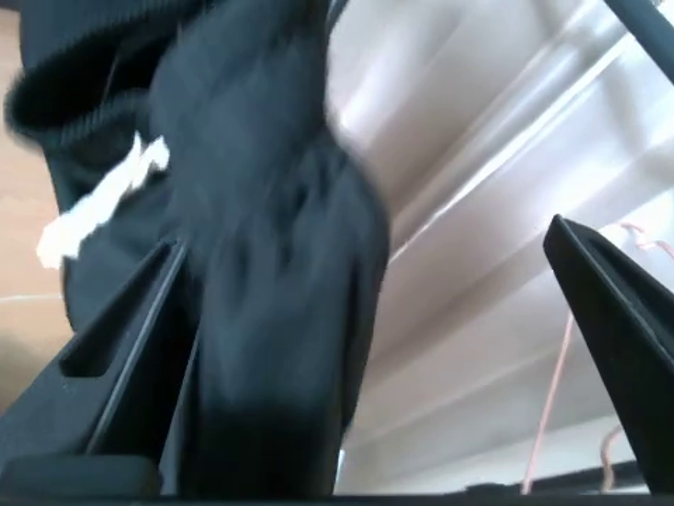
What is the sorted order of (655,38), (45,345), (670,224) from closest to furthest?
(655,38)
(670,224)
(45,345)

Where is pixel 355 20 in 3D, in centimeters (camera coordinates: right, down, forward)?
(4.4, -53.6, 104.1)

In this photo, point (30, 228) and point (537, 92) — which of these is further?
point (30, 228)

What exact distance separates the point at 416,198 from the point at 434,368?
34.0 centimetres

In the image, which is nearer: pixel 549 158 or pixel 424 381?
pixel 549 158

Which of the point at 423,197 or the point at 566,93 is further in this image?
the point at 423,197

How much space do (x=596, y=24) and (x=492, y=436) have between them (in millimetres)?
653

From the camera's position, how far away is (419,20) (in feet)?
2.855

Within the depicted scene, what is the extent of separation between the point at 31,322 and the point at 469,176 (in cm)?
108.8

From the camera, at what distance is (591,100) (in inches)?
24.02

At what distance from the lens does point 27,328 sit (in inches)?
43.91

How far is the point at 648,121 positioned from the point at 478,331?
0.405 meters

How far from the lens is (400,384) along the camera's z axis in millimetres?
981

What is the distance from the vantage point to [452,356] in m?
0.852

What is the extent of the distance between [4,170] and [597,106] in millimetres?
1442

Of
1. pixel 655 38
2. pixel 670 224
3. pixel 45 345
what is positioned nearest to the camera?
pixel 655 38

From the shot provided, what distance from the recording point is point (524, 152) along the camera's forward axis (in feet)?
2.299

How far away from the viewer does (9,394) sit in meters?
1.024

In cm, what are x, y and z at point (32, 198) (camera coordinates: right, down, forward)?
(-84.5, -15.0, 126.9)

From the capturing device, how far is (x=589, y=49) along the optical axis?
2.004 feet

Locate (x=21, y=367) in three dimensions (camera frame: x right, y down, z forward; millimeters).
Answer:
(-743, 270, 1073)

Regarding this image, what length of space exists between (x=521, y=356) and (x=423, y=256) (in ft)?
0.856

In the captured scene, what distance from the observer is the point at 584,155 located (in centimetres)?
62.5
